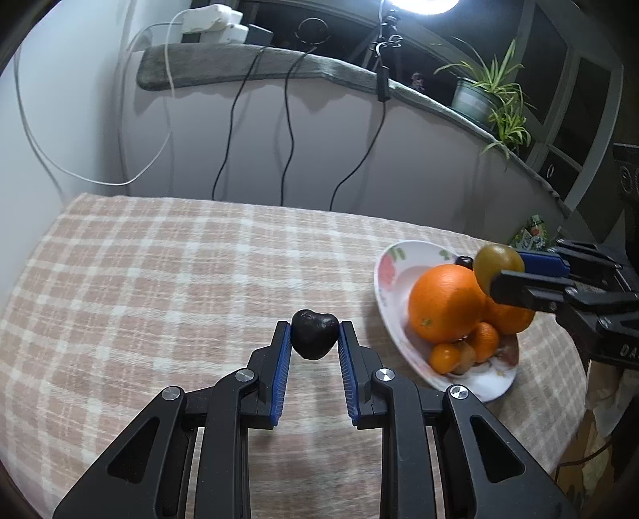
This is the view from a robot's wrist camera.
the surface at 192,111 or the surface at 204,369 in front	the surface at 204,369
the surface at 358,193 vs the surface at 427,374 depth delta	36.0 cm
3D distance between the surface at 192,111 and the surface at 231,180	15.8 cm
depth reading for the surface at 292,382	15.0 cm
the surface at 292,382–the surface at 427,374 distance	9.1 cm
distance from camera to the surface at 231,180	43.1 cm
